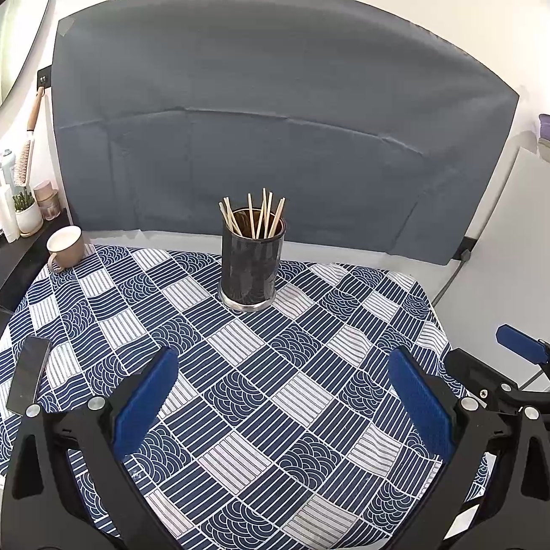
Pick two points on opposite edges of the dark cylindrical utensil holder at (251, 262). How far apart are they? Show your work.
Real size ≈ 9.9 cm
Opposite edges: (222, 255), (278, 265)
Size in pixels = √((278 − 222)² + (265 − 255)²) = 57 px
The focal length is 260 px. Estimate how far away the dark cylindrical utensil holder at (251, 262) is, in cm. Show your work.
Distance from the camera = focal length × real size ÷ size in pixels = 260 × 9.9 ÷ 57 = 45.2 cm
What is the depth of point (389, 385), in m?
0.406
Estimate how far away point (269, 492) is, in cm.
25.4
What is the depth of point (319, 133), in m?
0.472
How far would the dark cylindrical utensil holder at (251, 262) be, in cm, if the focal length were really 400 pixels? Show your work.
Distance from the camera = focal length × real size ÷ size in pixels = 400 × 9.9 ÷ 57 = 69.5 cm
